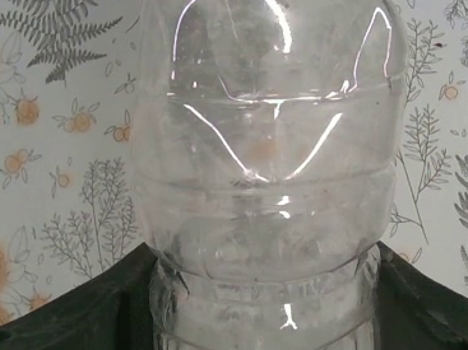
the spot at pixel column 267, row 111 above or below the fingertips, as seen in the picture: Above.
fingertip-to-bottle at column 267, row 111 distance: 7.0 cm.
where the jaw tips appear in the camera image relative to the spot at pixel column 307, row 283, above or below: Above.
